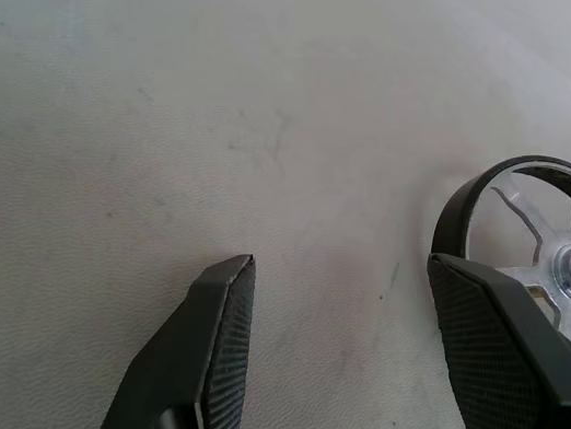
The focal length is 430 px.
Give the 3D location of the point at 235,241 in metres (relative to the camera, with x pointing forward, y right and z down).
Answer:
(0.108, -0.013, 0.007)

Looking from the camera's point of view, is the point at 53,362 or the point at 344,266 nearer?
the point at 53,362

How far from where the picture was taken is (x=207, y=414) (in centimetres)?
6.0

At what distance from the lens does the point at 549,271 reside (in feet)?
0.40

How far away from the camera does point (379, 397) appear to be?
106 millimetres

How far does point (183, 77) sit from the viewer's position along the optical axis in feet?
0.40

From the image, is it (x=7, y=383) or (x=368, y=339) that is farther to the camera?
(x=368, y=339)

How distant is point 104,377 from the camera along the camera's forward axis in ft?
0.28

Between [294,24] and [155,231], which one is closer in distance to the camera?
[155,231]

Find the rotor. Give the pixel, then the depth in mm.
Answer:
[558,265], 122 mm

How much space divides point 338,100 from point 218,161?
5.4 cm

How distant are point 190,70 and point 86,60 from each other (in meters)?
0.03

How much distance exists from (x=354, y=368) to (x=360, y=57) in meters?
0.11

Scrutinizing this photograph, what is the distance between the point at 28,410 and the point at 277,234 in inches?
2.56

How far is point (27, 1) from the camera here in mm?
114

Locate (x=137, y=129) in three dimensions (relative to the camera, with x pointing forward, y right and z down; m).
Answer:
(0.110, -0.038, -0.021)

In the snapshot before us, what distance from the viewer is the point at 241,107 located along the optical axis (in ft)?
0.42

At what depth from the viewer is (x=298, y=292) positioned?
0.11 meters
